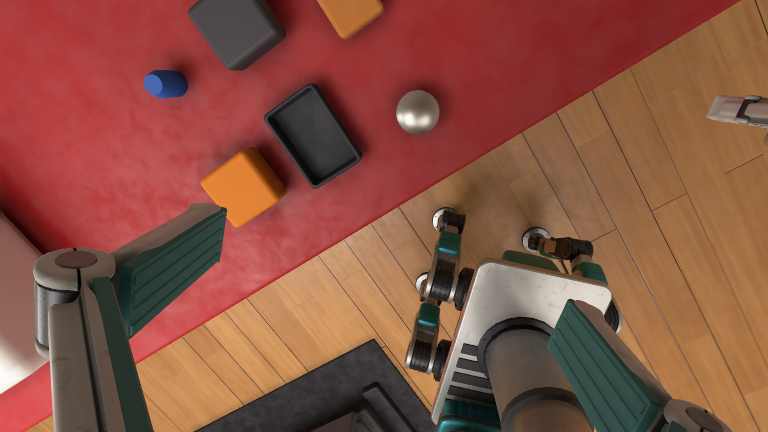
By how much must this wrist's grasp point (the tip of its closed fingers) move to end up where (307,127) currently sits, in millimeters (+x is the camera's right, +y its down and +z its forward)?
(-118, -158, 431)

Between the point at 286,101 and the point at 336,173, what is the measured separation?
0.123m

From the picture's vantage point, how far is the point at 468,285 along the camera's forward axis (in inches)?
37.71

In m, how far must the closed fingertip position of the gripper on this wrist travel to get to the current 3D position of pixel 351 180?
0.469

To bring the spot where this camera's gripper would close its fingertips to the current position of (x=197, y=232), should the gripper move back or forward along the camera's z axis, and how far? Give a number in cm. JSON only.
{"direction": "back", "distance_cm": 2.9}

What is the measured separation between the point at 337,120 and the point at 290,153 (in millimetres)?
86

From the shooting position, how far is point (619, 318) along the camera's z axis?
3.190 ft

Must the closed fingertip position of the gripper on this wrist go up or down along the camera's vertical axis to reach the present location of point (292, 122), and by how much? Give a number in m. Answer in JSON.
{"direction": "up", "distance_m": 0.165}

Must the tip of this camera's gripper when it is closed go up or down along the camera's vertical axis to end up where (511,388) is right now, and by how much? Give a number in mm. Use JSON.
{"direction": "down", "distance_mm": 301}

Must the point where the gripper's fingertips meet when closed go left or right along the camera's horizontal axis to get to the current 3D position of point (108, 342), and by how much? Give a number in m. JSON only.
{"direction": "left", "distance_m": 0.061}

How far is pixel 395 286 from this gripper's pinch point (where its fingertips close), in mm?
1391

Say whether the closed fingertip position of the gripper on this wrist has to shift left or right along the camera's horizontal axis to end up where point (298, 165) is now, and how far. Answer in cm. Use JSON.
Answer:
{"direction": "left", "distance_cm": 13.1}

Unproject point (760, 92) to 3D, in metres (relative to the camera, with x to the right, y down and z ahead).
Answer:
(1.147, -0.376, 1.229)

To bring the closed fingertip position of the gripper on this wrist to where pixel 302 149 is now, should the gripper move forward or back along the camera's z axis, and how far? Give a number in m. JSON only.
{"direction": "forward", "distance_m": 0.442}

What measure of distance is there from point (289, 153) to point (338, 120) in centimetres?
8.7

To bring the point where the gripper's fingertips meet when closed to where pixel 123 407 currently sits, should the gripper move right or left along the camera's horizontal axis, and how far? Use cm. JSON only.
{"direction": "left", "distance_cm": 4.9}

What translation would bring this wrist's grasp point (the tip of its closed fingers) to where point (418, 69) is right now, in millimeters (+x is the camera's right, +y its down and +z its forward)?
(45, -233, 399)

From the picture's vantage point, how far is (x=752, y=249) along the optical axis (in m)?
1.389

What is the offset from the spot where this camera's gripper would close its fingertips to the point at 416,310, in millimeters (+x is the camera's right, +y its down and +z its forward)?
(122, 341, 1396)

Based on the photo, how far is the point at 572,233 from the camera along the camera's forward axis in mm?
1419
